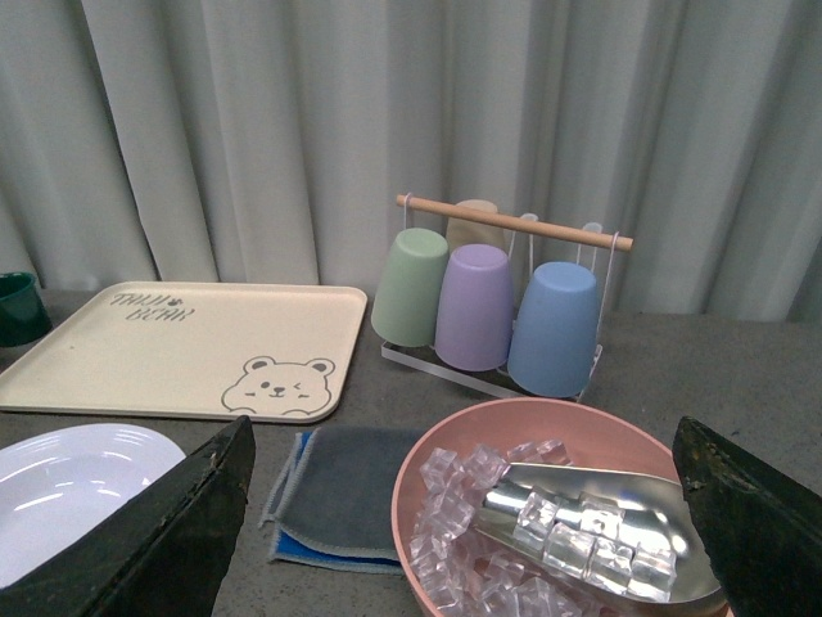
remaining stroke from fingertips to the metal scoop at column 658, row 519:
12.4 centimetres.
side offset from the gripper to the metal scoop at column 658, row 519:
13.7 centimetres right.
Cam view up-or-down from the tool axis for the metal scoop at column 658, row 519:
Down.
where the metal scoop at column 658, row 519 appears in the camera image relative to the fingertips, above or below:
Below.
